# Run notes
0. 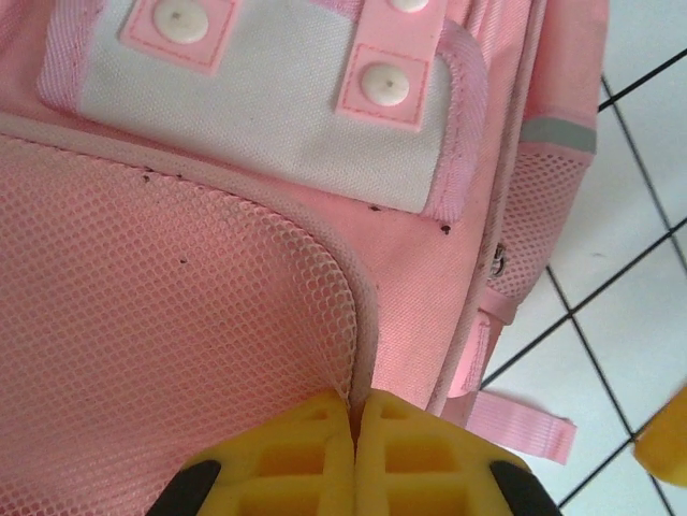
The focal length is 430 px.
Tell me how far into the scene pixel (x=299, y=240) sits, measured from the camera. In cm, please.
9.0 centimeters
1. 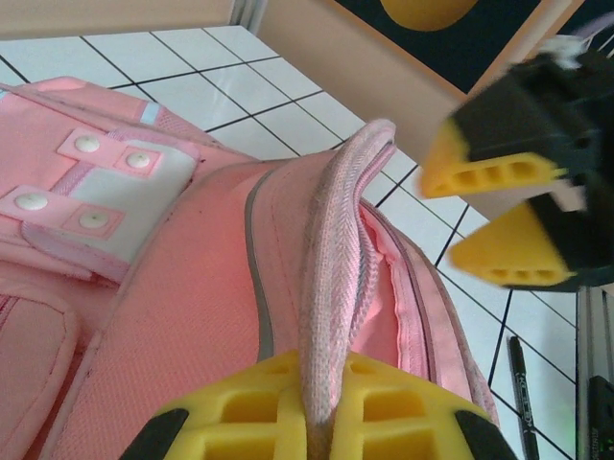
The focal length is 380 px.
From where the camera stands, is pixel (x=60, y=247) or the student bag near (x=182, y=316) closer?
the student bag near (x=182, y=316)
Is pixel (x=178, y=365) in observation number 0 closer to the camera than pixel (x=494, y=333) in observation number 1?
yes
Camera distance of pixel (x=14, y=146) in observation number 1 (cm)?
24.1 centimeters
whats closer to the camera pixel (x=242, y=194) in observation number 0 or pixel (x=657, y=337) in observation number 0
pixel (x=242, y=194) in observation number 0
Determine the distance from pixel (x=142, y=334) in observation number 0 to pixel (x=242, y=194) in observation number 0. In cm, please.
3.8 centimeters
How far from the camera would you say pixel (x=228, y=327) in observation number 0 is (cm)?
9.4 centimeters
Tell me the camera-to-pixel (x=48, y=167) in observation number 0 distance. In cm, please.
8.6 centimeters
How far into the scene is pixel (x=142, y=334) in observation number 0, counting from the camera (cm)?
9.2 centimeters
